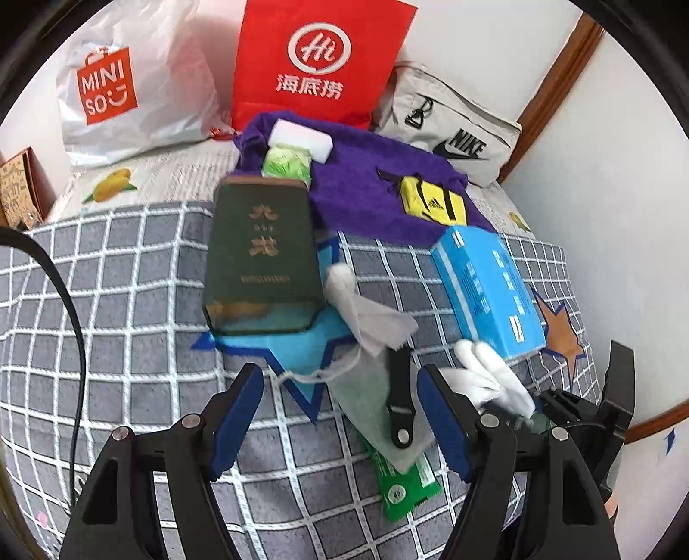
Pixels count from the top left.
Depth estimate for the black strap @ (398, 401), please.
199 millimeters

Depth estimate for the surface at (125, 288), please.
178 millimeters

Depth estimate for the surface at (356, 483), please.
166 millimeters

